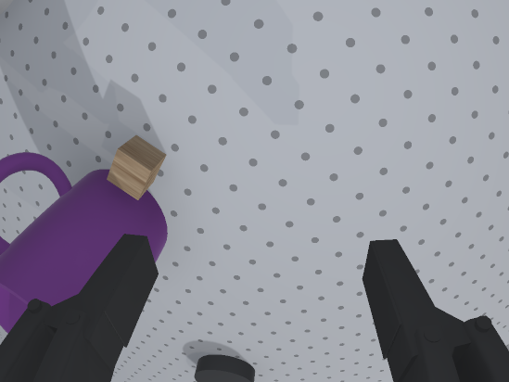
Query: Which one, up or down in the camera frame, makes the tool point straight at the block?
Result: Up
Query: Which one, up or down in the camera frame, makes the tool point straight at the cap?
Result: Down
Query: Which one, up or down in the camera frame, makes the tool point straight at the surface at (166, 14)?
Result: Up
Query: Which one, up or down in the camera frame, makes the tool point straight at the surface at (375, 11)?
Result: Up
Query: how far from the mug are the gripper tips right now
Result: 8.9 cm
Query: Teleop check — nudging the hand 14 cm forward, would it still be short of the cap?
Result: No
Query: Should you shift left or right to be lined up with the block?
Result: Left
Query: How far ahead, along the approach direction, is the block from the gripper fingers?
Result: 5.1 cm
